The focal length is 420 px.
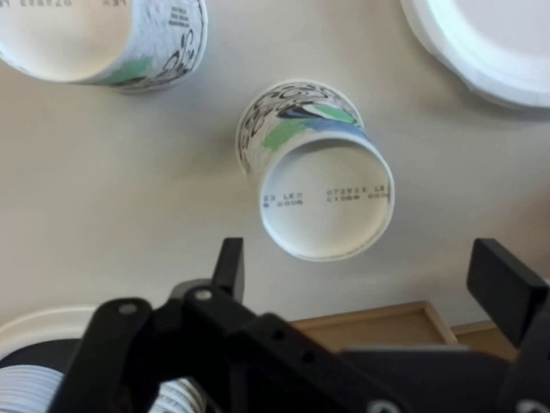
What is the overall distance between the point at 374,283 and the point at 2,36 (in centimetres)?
28.1

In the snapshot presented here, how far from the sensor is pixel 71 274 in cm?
31.9

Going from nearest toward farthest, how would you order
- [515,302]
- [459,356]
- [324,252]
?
1. [459,356]
2. [515,302]
3. [324,252]

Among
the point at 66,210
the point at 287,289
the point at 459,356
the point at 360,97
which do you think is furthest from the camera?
the point at 287,289

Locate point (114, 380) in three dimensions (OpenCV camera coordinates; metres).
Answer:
(-0.032, 0.035, 0.084)

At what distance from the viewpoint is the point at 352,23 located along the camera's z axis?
262 millimetres

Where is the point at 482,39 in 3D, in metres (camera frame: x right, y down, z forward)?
(0.129, -0.104, 0.262)

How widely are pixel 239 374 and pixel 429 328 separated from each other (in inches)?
10.22

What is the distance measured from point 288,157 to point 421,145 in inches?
6.31

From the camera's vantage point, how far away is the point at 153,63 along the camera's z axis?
189 millimetres

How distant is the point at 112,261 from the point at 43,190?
69 millimetres

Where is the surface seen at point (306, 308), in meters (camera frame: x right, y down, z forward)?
(0.026, 0.083, 0.339)

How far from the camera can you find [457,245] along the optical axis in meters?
0.32

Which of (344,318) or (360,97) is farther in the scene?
(344,318)

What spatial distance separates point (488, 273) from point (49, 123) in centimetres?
27.0

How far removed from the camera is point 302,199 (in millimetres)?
173

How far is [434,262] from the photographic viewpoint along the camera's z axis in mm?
328

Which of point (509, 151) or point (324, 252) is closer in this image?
point (324, 252)

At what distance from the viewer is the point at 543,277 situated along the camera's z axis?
1.113 ft

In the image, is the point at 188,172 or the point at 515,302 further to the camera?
the point at 188,172

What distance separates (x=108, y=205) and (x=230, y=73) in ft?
0.42

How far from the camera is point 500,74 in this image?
0.26 m

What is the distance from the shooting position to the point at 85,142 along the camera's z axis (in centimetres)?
28.3
